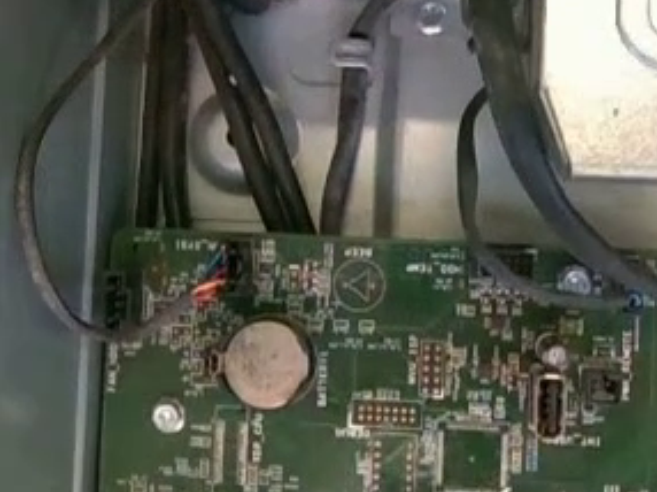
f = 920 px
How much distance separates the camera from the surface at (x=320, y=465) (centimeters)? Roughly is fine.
22 centimeters
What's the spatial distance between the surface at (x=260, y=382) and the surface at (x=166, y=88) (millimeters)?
79 millimeters
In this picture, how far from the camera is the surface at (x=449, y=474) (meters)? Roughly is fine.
0.21 meters
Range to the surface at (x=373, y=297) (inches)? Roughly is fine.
9 inches
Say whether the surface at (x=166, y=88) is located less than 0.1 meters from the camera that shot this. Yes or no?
No
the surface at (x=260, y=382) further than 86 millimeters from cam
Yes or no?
Yes
